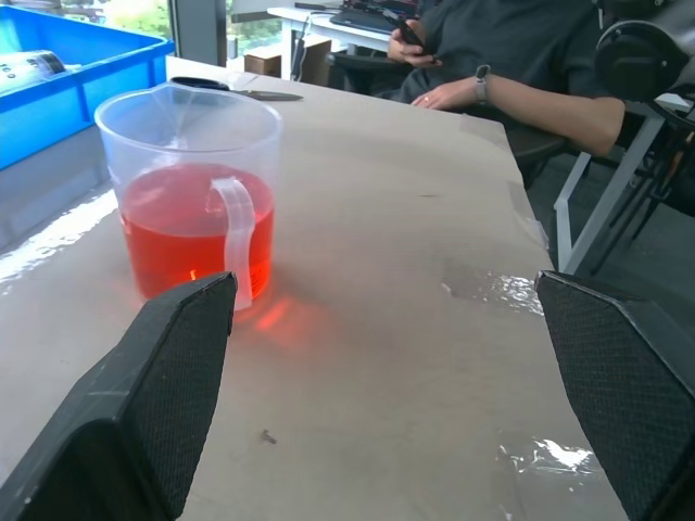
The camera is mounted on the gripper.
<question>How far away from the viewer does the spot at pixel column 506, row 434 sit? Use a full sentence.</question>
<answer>The spot at pixel column 506, row 434 sits 20.6 cm from the camera.</answer>
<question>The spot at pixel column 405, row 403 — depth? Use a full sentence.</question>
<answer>Measured from the camera, the spot at pixel column 405, row 403 is 21.1 cm away.</answer>
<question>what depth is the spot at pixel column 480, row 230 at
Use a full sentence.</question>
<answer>The image puts the spot at pixel column 480, row 230 at a depth of 35.0 cm.</answer>
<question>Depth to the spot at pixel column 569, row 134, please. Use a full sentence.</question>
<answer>The distance between the lens and the spot at pixel column 569, row 134 is 79.5 cm.</answer>
